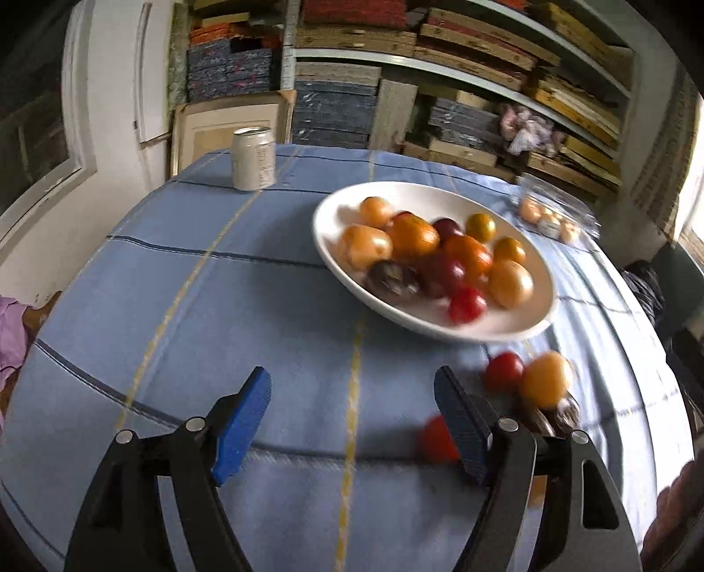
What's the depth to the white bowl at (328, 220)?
10.0 inches.

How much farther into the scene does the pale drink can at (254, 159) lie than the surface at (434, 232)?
2.9 inches.

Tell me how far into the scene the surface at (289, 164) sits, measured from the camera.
17.3 inches.

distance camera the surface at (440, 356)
7.7 inches.

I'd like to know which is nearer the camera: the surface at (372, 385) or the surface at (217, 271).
The surface at (372, 385).

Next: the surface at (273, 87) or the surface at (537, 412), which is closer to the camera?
The surface at (537, 412).

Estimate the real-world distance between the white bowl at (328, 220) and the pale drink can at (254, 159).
6.6 inches.

